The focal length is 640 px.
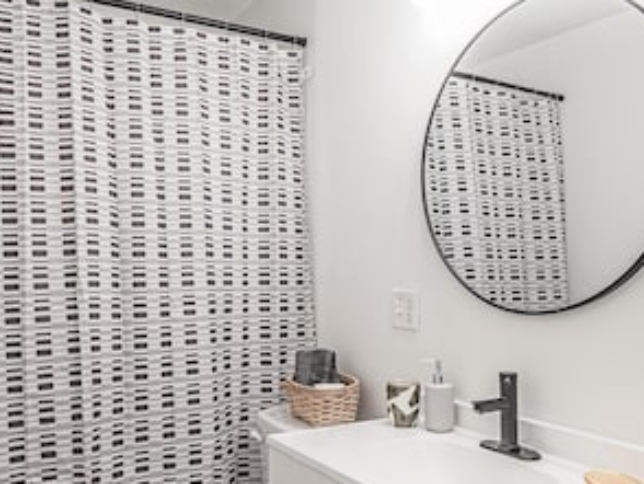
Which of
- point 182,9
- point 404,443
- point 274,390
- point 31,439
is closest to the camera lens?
point 404,443

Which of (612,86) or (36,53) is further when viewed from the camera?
(36,53)

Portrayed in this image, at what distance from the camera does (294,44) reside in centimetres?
243

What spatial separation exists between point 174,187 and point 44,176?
0.37 m

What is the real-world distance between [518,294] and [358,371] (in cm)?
77

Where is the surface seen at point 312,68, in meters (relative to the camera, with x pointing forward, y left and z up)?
(2.40, 0.02, 0.62)

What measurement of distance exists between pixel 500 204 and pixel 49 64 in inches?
55.3

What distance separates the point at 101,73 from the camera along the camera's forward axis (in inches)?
82.4

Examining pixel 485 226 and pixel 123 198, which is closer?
pixel 485 226

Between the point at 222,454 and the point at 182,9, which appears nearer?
the point at 222,454

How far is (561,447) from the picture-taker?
132 cm

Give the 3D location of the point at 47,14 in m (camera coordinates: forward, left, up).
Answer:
(2.04, 0.80, 0.67)

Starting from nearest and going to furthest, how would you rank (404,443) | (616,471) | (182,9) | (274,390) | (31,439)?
(616,471) < (404,443) < (31,439) < (274,390) < (182,9)

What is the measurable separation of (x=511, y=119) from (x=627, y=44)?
0.32 metres

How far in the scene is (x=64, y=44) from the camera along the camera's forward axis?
2.06m

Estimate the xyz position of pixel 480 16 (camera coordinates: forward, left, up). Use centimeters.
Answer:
(161, -40, 55)

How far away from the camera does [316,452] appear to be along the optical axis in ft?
4.67

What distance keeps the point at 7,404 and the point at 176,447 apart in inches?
20.1

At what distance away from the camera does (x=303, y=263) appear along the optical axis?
7.71 ft

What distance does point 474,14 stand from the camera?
5.36ft

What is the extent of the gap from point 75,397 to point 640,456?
5.13 ft

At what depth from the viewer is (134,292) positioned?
206 centimetres

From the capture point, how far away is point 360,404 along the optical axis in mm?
2033
